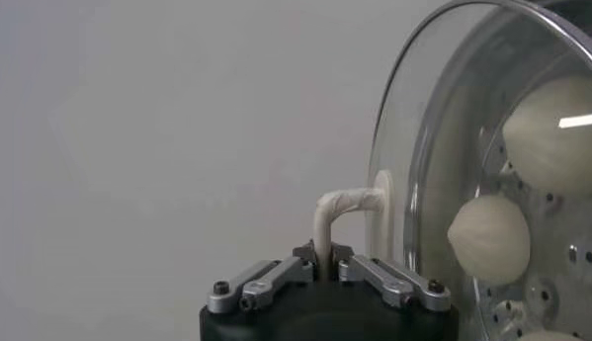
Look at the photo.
Find the real distance, not the image one, between the spot at pixel column 188, row 105 and the spot at pixel column 447, row 324. [centimeters]
44.7
Find the real distance, not the image one, between the spot at pixel column 234, row 221 and the spot at pixel column 404, row 335. [centimeters]
39.5
Find the real distance, not the image one, between the spot at pixel column 226, row 338 and the spot at pixel column 118, row 338. [centimeters]
48.6
Give me the range from the camera to the spot at pixel column 447, row 324. [centimeters]
13.8
Estimate how far from the lens the spot at pixel column 234, row 221 is. [centimeters]
49.9
